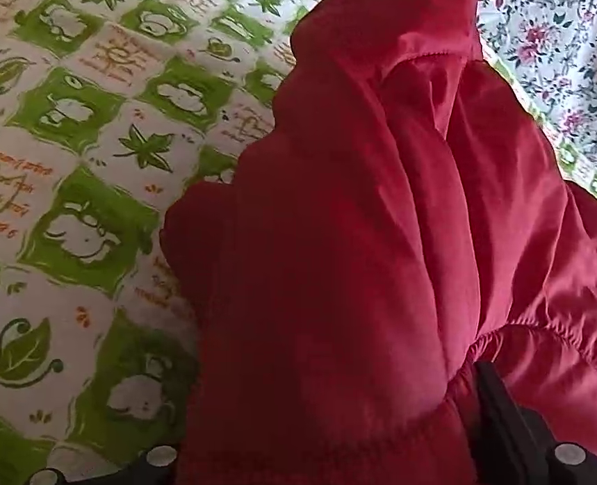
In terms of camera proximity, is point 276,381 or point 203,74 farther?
point 203,74

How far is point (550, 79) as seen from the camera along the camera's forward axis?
1.481ft

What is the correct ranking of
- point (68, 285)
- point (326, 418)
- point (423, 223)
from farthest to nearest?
point (68, 285), point (423, 223), point (326, 418)

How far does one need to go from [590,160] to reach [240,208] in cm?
62.3

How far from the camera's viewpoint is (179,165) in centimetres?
17.4

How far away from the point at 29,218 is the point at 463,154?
0.14m

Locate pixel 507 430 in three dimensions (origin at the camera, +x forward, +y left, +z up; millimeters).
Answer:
(76, -43, -39)

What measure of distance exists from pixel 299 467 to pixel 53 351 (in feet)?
0.28

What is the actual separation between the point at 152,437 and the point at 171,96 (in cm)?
14.9

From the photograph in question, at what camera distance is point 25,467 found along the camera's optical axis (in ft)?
0.29

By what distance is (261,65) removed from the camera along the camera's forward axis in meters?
0.25

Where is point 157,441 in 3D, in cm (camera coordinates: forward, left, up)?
(11.3, 4.4, -5.8)

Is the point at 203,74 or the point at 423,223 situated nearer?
the point at 423,223

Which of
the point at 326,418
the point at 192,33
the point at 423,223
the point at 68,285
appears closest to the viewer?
the point at 326,418

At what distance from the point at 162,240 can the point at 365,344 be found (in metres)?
0.09

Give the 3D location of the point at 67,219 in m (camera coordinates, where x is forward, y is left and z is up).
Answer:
(0.134, 0.081, 0.008)

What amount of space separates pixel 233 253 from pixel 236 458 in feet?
0.15

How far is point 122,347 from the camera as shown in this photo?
0.12 meters

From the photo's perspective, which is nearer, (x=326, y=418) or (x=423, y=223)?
(x=326, y=418)

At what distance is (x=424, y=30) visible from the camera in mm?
127

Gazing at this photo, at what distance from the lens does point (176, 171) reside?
17.1 centimetres

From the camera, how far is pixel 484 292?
0.11 metres

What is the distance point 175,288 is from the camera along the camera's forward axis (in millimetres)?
145
